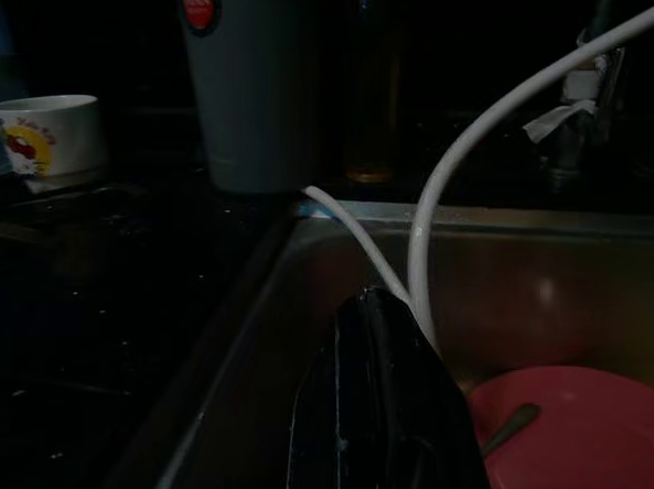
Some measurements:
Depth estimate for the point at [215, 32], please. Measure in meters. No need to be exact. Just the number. 0.35
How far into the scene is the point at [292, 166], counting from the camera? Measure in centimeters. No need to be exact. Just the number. 42
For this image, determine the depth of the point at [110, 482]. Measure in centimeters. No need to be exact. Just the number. 17
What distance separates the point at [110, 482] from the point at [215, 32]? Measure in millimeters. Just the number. 318
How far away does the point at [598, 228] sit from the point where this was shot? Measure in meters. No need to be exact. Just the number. 0.40
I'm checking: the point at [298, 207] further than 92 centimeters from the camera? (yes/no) no
